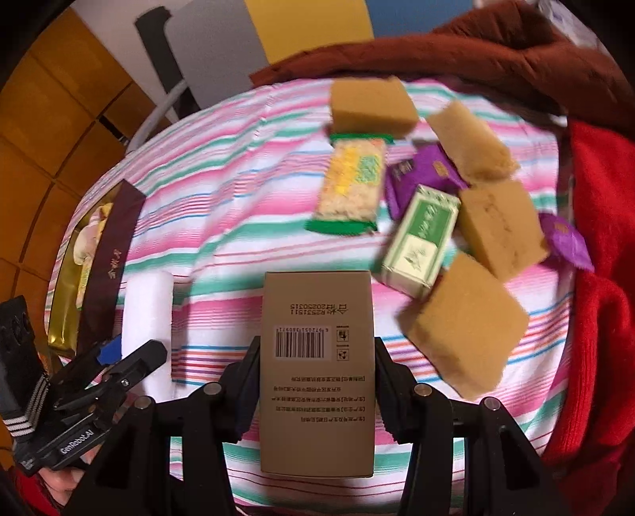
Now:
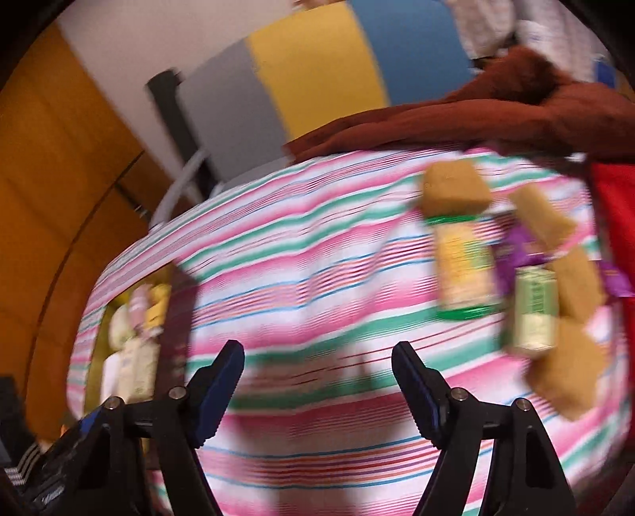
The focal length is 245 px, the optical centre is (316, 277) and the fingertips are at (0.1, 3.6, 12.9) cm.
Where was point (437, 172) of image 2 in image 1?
[349, 86]
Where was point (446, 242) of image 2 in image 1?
[341, 155]
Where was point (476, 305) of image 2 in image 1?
[354, 221]
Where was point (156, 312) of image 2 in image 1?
[102, 225]
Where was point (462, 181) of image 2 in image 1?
[373, 97]
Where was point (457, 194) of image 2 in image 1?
[363, 109]
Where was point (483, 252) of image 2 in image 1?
[380, 168]
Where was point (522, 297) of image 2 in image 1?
[409, 218]
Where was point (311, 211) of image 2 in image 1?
[242, 131]
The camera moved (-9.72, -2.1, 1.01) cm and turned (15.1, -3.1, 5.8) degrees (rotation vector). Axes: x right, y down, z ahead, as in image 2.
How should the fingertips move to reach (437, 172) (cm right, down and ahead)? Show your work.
Match in image 1: (349, 86)
Lens distortion: too large to triangulate
Depth ≈ 19.7 cm
Right of the camera ≈ 11.7 cm
Down from the camera ≈ -10.0 cm
From the fingertips = (right, down, depth) - fingertips = (11.7, -10.0, 19.7) - (0.1, 3.6, 12.9) = (11.6, -13.6, 6.8) cm
Between the fingers? no
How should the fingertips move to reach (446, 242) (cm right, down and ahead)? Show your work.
Match in image 1: (341, 155)
Lens distortion: too large to triangulate
Depth ≈ 20.3 cm
Right of the camera ≈ 12.2 cm
Down from the camera ≈ -3.3 cm
From the fingertips = (right, down, depth) - fingertips = (12.2, -3.3, 20.3) - (0.1, 3.6, 12.9) = (12.1, -6.9, 7.4) cm
Between the fingers? no
